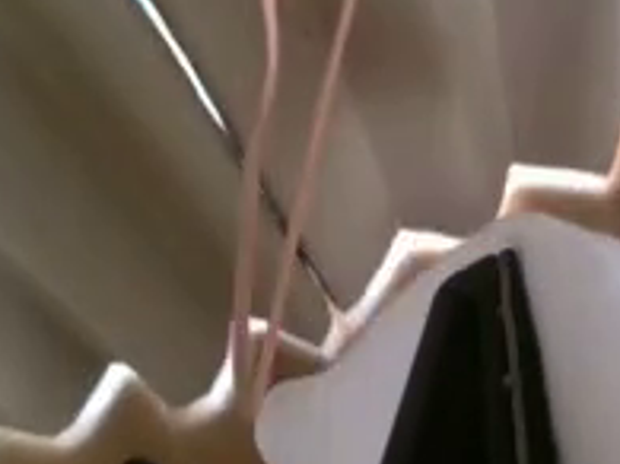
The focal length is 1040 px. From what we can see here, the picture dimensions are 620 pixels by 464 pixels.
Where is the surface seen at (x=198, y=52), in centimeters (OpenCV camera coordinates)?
(-8.4, -13.9, 85.3)

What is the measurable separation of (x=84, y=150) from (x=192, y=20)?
0.716 ft

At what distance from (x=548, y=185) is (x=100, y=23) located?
803 mm

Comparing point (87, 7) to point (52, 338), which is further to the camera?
point (52, 338)

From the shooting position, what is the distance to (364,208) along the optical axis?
4.179 ft

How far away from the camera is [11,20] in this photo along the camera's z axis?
83.7cm

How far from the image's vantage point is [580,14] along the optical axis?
43.75 inches

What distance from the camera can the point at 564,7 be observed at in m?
1.104

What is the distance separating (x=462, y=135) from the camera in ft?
3.888

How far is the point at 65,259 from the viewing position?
3.427ft

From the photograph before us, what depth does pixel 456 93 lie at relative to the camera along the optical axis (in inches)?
43.60

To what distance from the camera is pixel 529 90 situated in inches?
49.95

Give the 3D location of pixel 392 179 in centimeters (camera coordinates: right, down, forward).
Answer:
(10.3, -6.4, 129.0)

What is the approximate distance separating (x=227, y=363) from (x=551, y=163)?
1.696 feet

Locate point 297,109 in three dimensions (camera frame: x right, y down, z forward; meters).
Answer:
(-0.010, -0.116, 1.022)

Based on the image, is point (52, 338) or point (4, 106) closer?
point (4, 106)

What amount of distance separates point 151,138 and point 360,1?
224 mm

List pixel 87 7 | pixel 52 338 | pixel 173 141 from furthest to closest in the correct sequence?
1. pixel 52 338
2. pixel 173 141
3. pixel 87 7

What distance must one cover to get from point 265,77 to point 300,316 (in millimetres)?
445

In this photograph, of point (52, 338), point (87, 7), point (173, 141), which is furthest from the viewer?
point (52, 338)

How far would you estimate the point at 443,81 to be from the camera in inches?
42.30

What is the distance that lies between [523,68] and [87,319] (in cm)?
56.7
